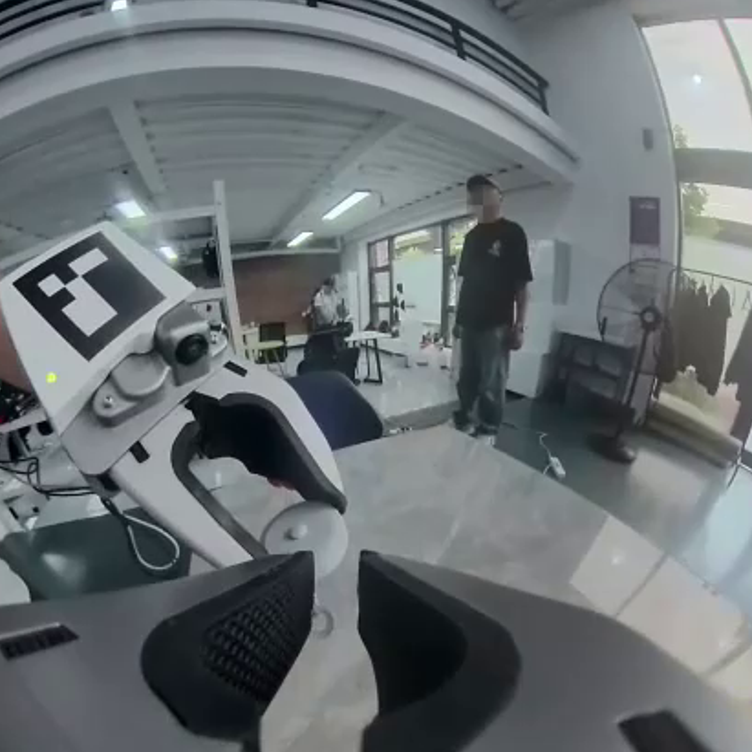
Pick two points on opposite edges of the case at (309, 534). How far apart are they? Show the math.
Real span ≈ 4.4 cm
Edge pixels: (274, 517), (345, 552)
Apparent span = √((345 − 274)² + (552 − 517)²) = 79 px
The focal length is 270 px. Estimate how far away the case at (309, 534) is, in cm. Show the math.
Depth = focal length × real span / apparent span = 270 × 4.4 / 79 = 15.0 cm
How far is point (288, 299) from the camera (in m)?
5.595
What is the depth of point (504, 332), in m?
1.474
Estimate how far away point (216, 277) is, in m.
1.709
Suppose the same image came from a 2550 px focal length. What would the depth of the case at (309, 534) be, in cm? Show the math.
Depth = focal length × real span / apparent span = 2550 × 4.4 / 79 = 142.0 cm
